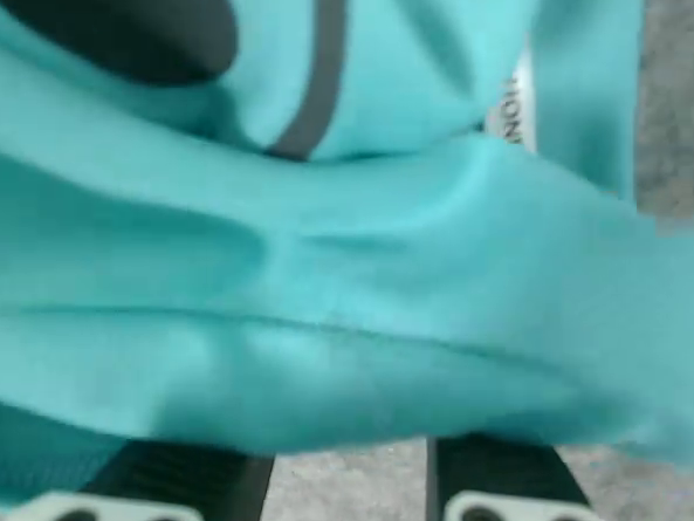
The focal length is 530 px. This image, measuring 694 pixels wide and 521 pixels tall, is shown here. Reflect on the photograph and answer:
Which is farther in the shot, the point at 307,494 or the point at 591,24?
the point at 307,494

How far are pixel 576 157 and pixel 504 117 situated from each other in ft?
0.051

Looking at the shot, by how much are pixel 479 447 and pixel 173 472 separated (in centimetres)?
5.1

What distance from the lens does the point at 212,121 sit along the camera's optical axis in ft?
0.310

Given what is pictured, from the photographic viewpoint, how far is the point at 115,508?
0.072m

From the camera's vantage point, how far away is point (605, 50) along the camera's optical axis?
3.43 inches

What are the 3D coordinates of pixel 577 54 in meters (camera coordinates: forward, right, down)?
(0.087, 0.038, -0.034)

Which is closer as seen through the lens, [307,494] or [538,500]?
[538,500]

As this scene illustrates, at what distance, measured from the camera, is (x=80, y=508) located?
0.071m

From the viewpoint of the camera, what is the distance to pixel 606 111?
0.092 m

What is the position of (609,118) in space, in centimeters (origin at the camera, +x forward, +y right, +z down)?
(9.2, 4.6, -2.5)

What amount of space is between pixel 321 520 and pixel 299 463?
26 mm

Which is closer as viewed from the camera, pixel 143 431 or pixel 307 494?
pixel 143 431

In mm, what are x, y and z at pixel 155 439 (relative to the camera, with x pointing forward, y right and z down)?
(94, -34, 32)

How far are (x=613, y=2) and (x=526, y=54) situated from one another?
1.6 centimetres

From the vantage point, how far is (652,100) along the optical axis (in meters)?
0.095

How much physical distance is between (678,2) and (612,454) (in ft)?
0.365

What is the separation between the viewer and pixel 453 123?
92 mm

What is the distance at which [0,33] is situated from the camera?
0.088m

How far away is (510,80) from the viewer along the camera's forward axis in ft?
0.290

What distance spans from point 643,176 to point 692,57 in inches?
0.87
